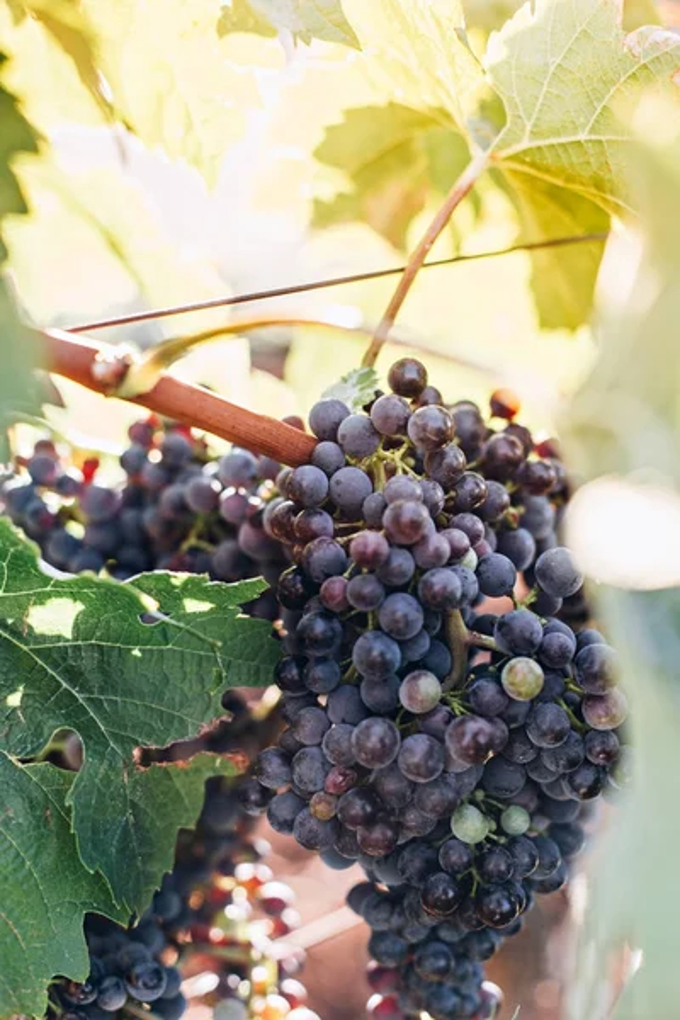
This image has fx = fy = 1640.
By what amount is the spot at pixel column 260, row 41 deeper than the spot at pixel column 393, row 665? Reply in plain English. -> Behind the spot at pixel column 393, row 665, at a greater camera distance, sits the spot at pixel column 260, row 41, by 9.4 cm.
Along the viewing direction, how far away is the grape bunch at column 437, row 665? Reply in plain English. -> The camera depth at the grape bunch at column 437, row 665 is 48.3 cm.
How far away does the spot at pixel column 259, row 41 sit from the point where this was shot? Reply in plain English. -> In this image, the depth of the spot at pixel column 259, row 41 is roughly 56.4 cm.
